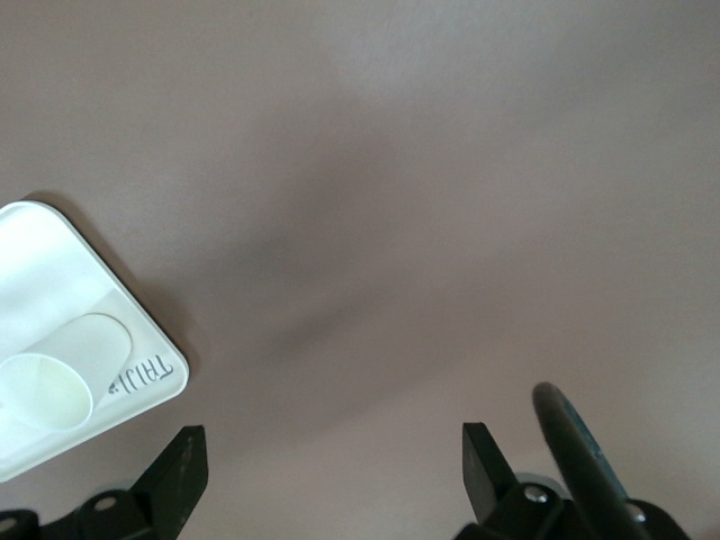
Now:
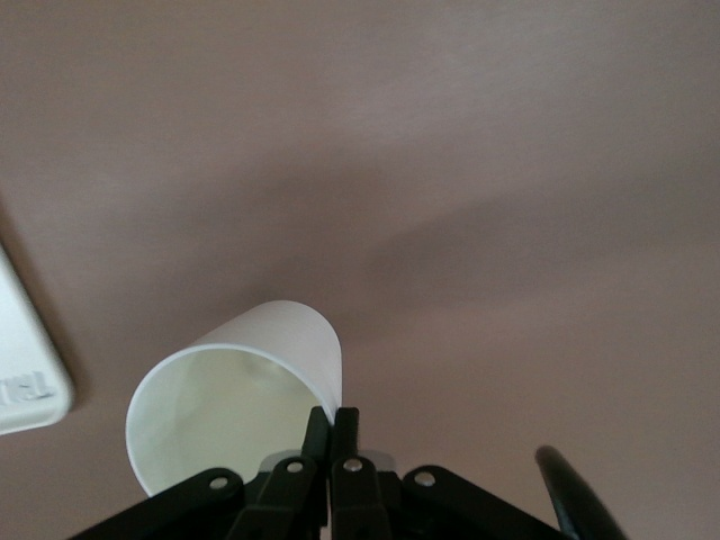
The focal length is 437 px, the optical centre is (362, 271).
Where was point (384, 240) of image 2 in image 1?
[411, 165]
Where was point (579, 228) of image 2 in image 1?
[580, 108]
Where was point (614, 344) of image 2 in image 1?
[636, 204]
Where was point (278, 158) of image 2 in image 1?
[304, 119]
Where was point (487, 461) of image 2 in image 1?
[546, 336]
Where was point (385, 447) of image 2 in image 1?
[455, 345]
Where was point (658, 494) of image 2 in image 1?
[706, 328]
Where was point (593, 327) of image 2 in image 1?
[613, 194]
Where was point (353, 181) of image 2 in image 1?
[372, 121]
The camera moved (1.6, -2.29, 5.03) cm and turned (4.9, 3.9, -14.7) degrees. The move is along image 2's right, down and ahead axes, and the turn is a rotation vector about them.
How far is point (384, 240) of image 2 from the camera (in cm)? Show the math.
Same point in image 1: (411, 165)
Lens distortion: small
Corrected for the turn = (411, 165) rotated by (-4.9, -3.9, 14.7) degrees = (401, 216)
Parallax in y = 216 − 240 = -24 px
Pixels from centre = 216 − 271 = -55 px
Depth = (focal length × move down − pixels from centre × move ahead) ÷ parallax = (437 × (-2.29) − (-55) × 5.03) ÷ (-24) = (-1000.73 − (-276.65)) ÷ (-24) = -724.08 ÷ (-24) = 30.2 cm
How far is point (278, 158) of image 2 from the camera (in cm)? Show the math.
Same point in image 1: (304, 119)
Lens distortion: small
Corrected for the turn = (304, 119) rotated by (-4.9, -3.9, 14.7) degrees = (311, 145)
Parallax in x = 311 − 278 = 33 px
Pixels from centre = 311 − 362 = -51 px
Depth = (focal length × move right − pixels from centre × move ahead) ÷ parallax = (437 × 1.6 − (-51) × 5.03) ÷ 33 = (699.2 − (-256.53)) ÷ 33 = 955.73 ÷ 33 = 29.0 cm
